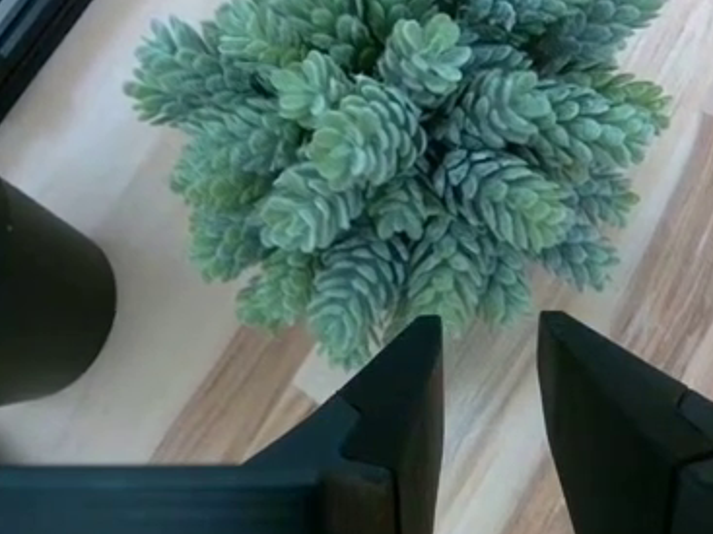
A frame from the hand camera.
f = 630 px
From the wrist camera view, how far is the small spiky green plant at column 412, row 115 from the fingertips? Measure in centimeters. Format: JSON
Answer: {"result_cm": 5.9}
